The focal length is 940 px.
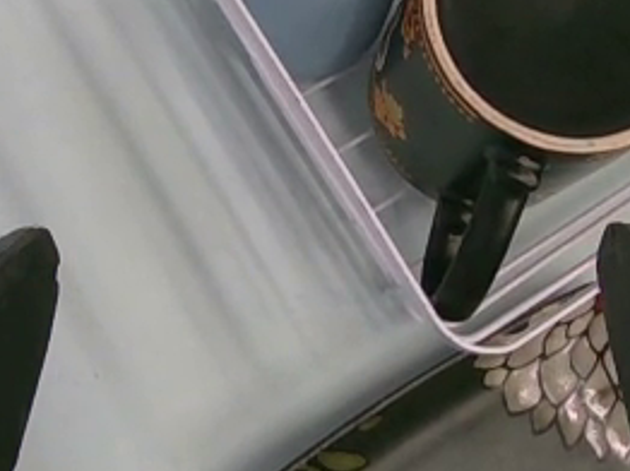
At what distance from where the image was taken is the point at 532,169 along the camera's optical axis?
312mm

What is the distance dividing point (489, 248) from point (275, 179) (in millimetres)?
125

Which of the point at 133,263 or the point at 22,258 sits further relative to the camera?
the point at 133,263

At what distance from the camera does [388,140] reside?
1.311 feet

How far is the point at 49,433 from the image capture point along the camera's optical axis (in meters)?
0.389

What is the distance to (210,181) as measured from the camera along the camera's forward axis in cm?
41.5

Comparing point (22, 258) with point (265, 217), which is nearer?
point (22, 258)

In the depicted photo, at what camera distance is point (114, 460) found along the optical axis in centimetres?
39.0

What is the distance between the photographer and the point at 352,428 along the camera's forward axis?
38.6cm

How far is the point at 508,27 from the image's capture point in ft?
1.022

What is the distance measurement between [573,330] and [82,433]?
20.9cm

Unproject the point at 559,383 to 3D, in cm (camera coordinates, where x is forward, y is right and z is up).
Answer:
(41.0, 10.5, -6.3)

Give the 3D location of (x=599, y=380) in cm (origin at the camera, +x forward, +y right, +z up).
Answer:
(41.2, 12.3, -6.2)

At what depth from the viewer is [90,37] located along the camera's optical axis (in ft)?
1.370

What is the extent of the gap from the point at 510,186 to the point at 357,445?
13.2 centimetres

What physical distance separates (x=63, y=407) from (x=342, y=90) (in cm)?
18.1

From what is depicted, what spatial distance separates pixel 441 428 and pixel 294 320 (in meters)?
0.076

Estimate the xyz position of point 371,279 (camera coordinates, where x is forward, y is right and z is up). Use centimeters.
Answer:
(41.7, 2.5, -1.9)

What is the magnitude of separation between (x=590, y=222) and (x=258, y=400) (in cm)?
17.0

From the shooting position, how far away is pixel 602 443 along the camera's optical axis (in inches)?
16.20
